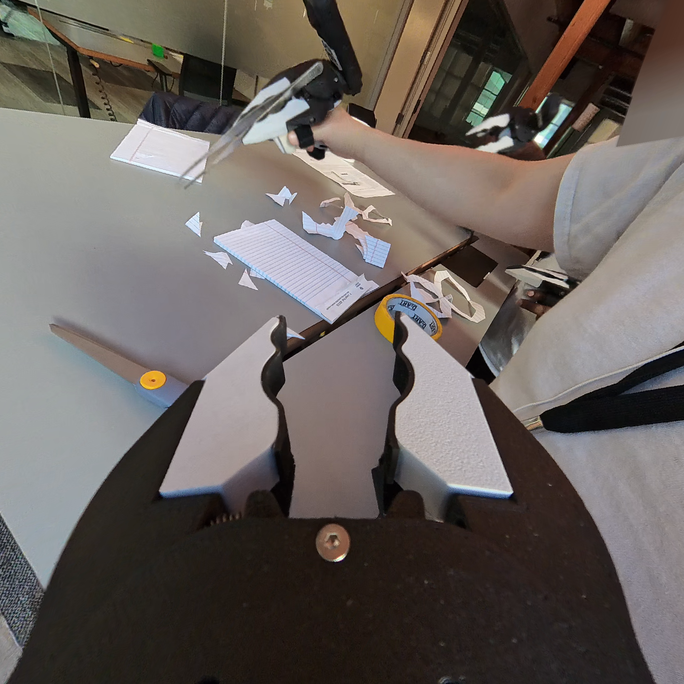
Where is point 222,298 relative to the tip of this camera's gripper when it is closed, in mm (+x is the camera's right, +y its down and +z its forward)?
(-137, -36, 176)

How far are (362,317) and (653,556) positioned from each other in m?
0.321

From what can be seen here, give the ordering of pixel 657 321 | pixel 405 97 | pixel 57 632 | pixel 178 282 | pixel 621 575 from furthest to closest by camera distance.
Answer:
pixel 405 97, pixel 178 282, pixel 657 321, pixel 621 575, pixel 57 632

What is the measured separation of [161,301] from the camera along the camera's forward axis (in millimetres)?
296

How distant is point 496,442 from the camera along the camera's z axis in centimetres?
7.1

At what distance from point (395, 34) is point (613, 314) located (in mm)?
3930

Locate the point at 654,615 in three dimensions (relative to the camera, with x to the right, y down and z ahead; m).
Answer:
(0.161, 0.142, 0.148)

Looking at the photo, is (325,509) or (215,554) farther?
(325,509)

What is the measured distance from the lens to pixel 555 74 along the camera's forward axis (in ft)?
9.675

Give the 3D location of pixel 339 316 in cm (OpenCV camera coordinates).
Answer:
(-0.4, -3.4, 37.9)

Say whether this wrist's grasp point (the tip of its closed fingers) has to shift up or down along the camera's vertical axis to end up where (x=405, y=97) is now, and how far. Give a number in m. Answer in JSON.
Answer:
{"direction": "up", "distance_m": 3.157}

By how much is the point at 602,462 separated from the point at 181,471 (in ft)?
0.835

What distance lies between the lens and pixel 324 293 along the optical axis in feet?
1.306

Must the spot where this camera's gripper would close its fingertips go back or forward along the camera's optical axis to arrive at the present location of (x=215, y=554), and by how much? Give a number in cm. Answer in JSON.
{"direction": "back", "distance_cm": 10.4}

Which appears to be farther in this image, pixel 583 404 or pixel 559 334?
pixel 559 334

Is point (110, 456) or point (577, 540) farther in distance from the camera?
point (110, 456)

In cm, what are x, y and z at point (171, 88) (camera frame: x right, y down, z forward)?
(-136.6, -203.5, 230.4)

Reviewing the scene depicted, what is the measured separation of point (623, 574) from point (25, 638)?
317 millimetres

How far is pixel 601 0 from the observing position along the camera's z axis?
2621 mm

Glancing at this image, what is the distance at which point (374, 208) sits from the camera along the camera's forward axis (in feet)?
2.262

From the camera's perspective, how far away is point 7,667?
5.43 inches

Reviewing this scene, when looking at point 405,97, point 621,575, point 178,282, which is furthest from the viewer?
point 405,97

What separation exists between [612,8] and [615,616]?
4646mm

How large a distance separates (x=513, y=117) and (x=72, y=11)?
2082 millimetres

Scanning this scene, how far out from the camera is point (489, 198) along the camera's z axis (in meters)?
0.439

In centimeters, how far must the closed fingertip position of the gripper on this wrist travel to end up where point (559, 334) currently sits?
22.3

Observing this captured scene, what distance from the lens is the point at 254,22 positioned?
1.906m
